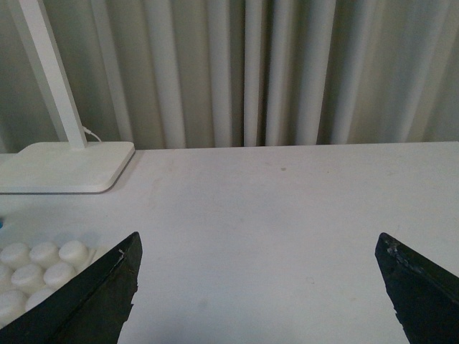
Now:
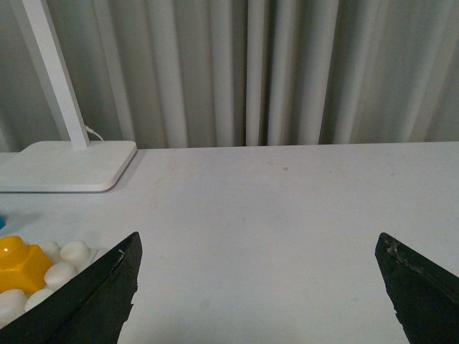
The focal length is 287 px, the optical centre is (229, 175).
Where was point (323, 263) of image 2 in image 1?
[320, 263]
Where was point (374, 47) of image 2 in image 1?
[371, 48]
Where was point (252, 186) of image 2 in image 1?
[250, 187]
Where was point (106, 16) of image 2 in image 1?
[104, 17]
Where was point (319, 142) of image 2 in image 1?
[317, 142]
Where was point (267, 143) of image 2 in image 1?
[265, 144]
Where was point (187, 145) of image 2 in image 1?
[185, 146]
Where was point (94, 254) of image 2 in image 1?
[92, 254]
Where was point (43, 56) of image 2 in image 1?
[40, 57]
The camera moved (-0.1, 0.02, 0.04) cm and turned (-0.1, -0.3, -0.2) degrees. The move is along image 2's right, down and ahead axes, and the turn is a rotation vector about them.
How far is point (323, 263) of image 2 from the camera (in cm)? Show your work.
Match in image 1: (320, 263)
Lens distortion: small
With the camera's turn undone = (320, 263) rotated by (0.1, 0.3, 0.2) degrees = (321, 263)
Parallax in x = 321 − 323 = -2 px, too small to triangulate
Estimated depth ≈ 31.6 cm
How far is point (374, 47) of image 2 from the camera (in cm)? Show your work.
Match in image 1: (371, 48)
Lens distortion: small
With the camera's turn undone = (371, 48) rotated by (0.1, 0.3, 0.2) degrees = (373, 48)
Parallax in x = 373 − 374 = -1 px, too small to triangulate
Estimated depth ≈ 51.2 cm
